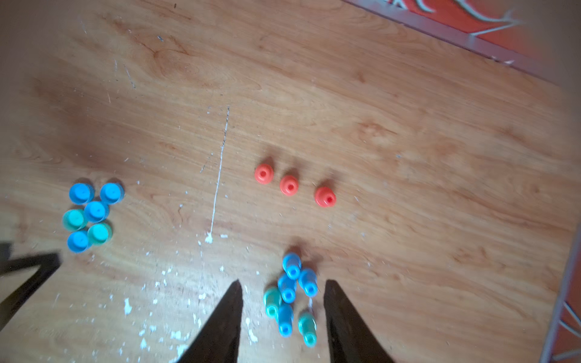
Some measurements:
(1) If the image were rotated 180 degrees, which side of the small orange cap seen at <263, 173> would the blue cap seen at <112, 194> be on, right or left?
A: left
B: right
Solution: B
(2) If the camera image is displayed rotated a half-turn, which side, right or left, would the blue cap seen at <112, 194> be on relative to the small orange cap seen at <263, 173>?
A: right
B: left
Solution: A
